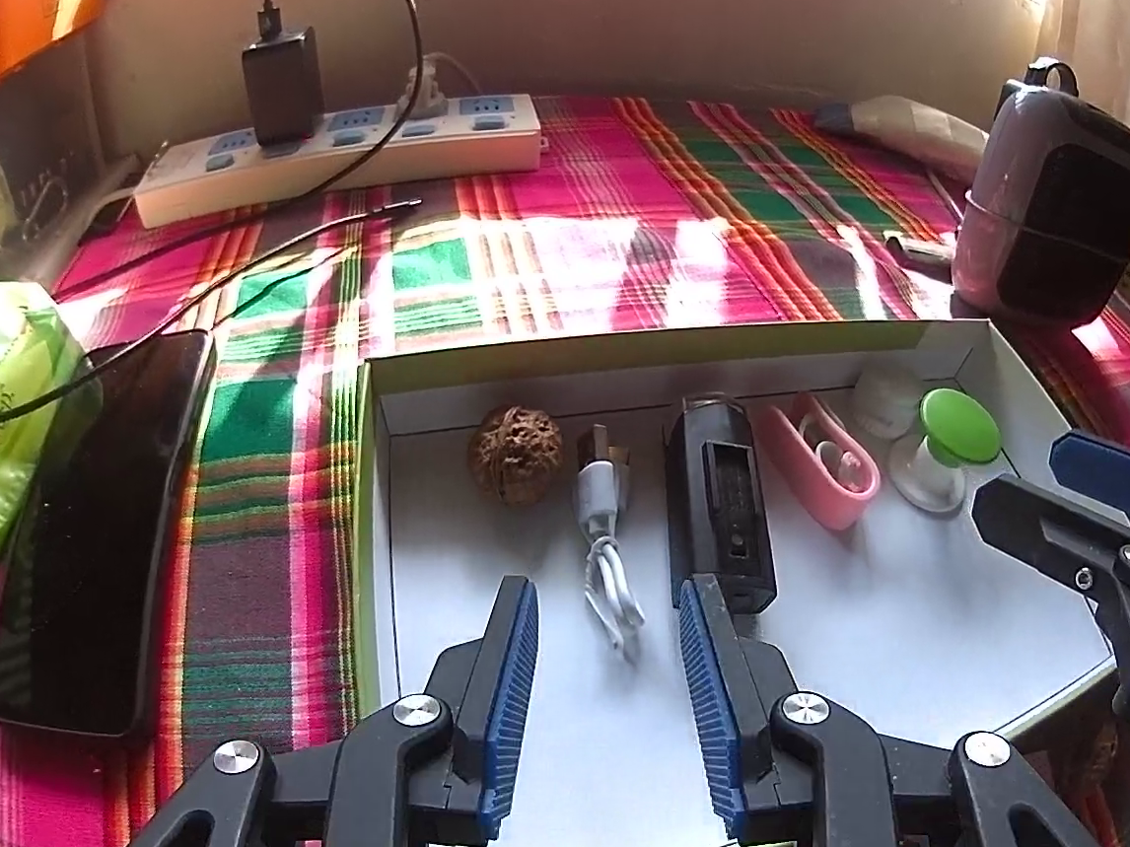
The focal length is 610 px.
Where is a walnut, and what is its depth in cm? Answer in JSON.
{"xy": [517, 447], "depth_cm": 16.7}
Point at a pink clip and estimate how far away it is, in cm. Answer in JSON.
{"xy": [823, 464], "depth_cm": 19.4}
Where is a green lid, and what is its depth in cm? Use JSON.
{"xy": [960, 429], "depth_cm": 18.0}
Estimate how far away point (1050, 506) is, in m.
0.12
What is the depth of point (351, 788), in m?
0.06
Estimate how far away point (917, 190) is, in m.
0.39
